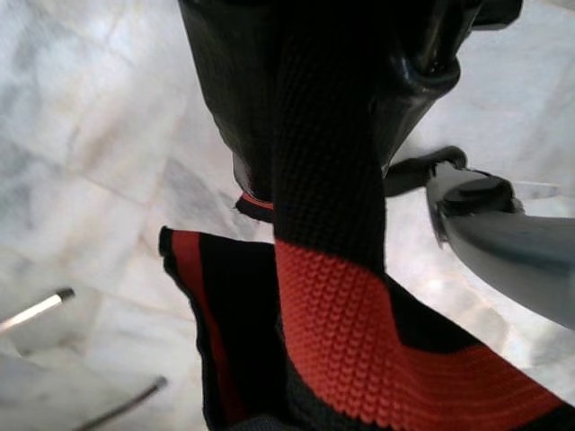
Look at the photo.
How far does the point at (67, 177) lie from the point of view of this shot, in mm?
Relative to the camera, the point at (67, 177) sits at a depth of 702mm.
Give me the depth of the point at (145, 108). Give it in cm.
The point at (145, 108) sits 65.9cm from the camera.
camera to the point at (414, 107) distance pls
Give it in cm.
The range from the camera to the point at (414, 107) is 6.4cm.
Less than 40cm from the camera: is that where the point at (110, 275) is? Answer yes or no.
no
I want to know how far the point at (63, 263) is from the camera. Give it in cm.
The depth of the point at (63, 263) is 78.2cm.
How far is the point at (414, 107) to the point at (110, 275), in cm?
The real-world distance between the point at (414, 107) and the point at (110, 275) is approximately 86.0cm.
